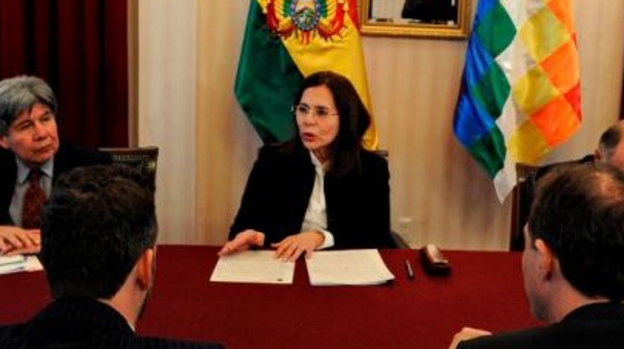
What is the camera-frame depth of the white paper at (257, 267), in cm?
209.0
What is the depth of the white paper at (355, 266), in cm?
210.4
